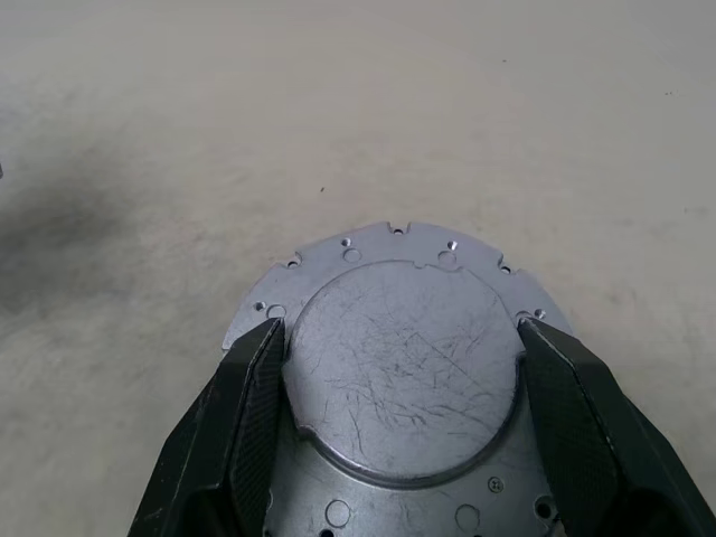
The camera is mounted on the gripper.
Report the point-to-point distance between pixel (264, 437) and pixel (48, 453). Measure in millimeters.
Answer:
roughly 79mm
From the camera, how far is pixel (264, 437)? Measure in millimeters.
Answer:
roughly 81mm
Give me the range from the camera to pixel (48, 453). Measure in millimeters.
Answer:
roughly 119mm
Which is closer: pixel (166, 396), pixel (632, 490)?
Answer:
pixel (632, 490)
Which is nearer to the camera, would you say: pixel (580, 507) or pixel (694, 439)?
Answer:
pixel (580, 507)
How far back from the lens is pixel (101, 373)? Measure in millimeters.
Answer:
roughly 131mm
